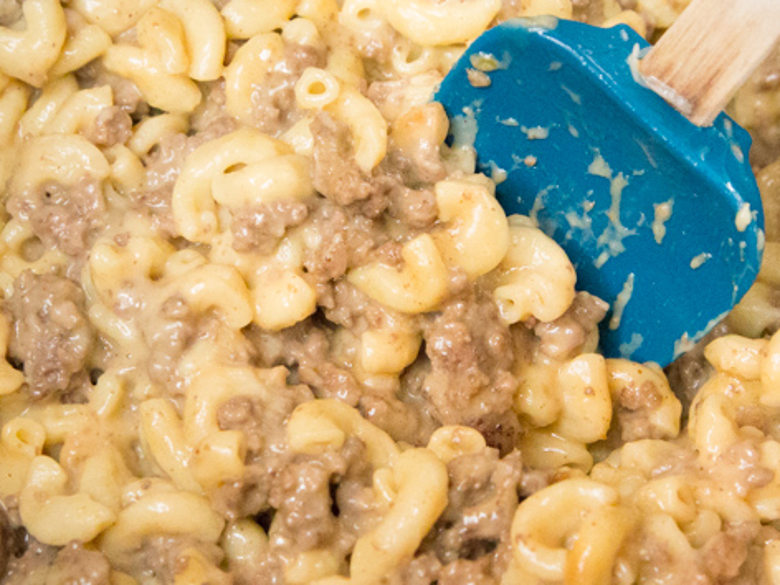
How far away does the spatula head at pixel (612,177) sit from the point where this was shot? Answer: The spatula head at pixel (612,177) is at a depth of 31.0 centimeters.
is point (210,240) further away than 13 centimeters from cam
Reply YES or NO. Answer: YES
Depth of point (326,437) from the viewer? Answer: From the lens, point (326,437) is about 29.0 centimeters away.
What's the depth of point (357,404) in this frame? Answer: The camera is separated from point (357,404) by 30.7 centimeters.
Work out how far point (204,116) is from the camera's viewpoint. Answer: From the viewpoint of this photo, point (204,116) is 33.6 centimeters away.
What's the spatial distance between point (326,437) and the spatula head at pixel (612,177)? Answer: Measured point to point, point (326,437) and the spatula head at pixel (612,177) are 6.8 centimeters apart.
